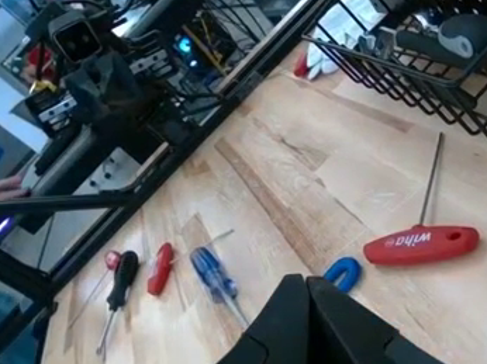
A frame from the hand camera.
Q1. Sweeping your eyes across from the left edge, would the red handle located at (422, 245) be seen before or after the midpoint?
A1. after

Q2. Say the red handle is blown leftward. Does it drift toward the middle or the edge of the image?
A2. the middle

